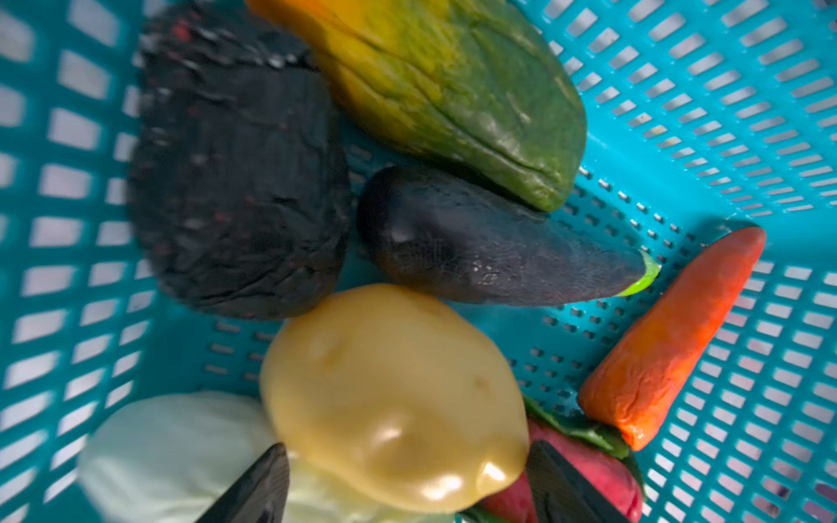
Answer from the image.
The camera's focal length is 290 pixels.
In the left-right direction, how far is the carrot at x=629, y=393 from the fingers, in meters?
right by 0.115 m
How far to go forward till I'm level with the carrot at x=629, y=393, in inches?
1.9 in
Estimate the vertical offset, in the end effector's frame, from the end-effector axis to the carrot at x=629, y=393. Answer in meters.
down by 0.026 m
